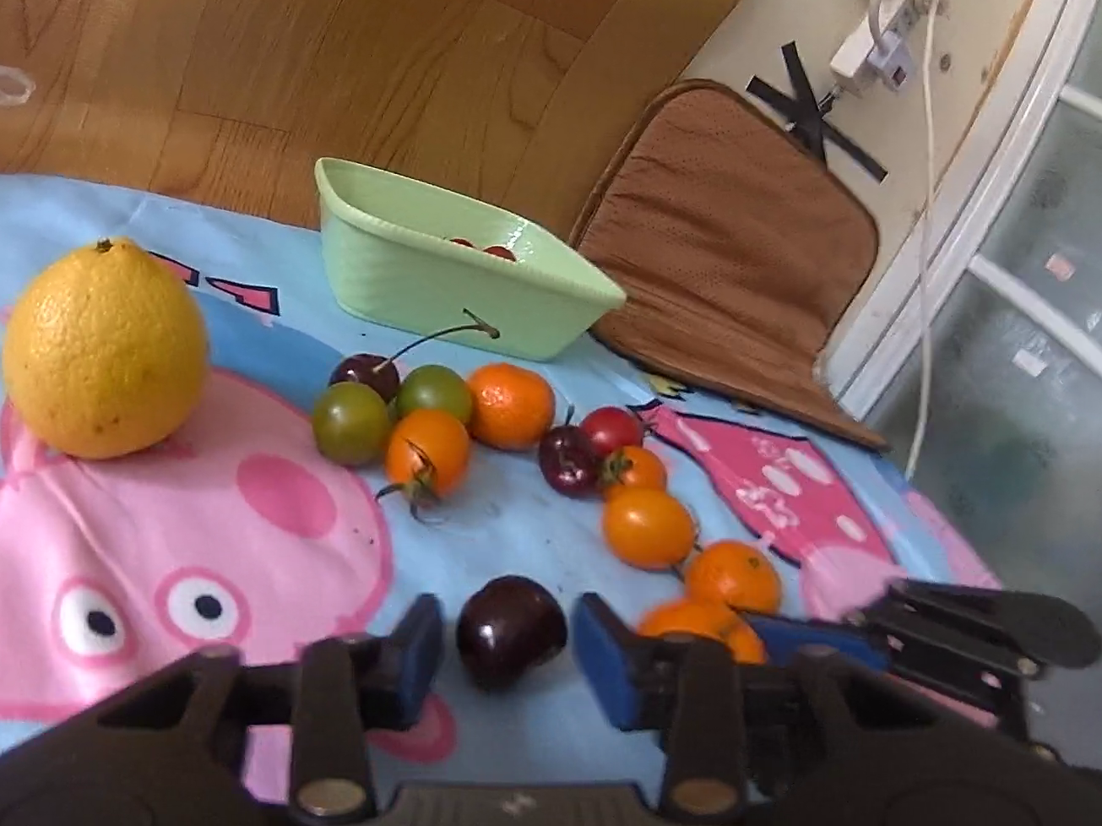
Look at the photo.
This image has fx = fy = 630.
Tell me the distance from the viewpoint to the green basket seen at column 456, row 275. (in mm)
around 286 mm
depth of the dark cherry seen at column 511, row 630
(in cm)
around 14.5 cm
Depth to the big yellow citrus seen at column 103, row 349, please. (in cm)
around 13.1 cm
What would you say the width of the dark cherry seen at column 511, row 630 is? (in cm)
around 2.8 cm
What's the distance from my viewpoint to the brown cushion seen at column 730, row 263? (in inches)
around 21.9 in
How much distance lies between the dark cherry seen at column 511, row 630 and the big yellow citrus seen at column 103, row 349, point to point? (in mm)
around 124 mm
